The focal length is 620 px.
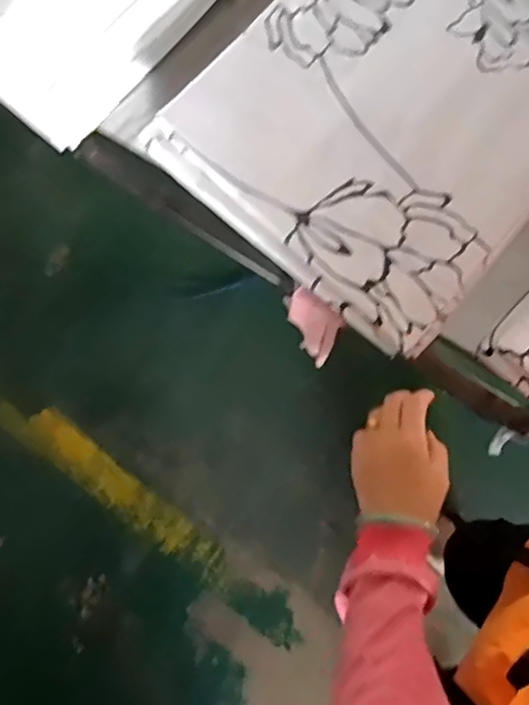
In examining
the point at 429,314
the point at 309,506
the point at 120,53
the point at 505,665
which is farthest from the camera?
the point at 309,506

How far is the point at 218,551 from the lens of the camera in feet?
4.37

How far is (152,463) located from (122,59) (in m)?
0.90

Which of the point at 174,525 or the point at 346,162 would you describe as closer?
the point at 346,162

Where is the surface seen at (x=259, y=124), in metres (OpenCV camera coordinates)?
(-0.003, -0.224, 0.600)

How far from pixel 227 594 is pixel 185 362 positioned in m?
0.53

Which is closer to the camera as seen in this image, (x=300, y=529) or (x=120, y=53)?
(x=120, y=53)

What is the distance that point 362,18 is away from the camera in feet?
2.01

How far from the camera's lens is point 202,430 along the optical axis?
1521 mm

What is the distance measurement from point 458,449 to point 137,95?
3.198 ft

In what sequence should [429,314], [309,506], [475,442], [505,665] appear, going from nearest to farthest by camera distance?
[505,665] < [429,314] < [475,442] < [309,506]

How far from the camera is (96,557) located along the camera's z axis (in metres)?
1.48

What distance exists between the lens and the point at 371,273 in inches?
22.72

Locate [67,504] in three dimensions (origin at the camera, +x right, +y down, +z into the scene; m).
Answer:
(-0.446, 0.345, 1.494)

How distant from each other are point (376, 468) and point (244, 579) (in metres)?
0.88

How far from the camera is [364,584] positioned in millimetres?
458

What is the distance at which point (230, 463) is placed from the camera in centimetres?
143.7

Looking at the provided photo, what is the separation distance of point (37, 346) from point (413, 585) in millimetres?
1239

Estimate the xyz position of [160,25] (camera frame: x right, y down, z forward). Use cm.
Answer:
(-11.0, -35.3, 66.5)

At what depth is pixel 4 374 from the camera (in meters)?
1.49

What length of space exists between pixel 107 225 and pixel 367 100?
3.316ft

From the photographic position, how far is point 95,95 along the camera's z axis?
0.68 metres
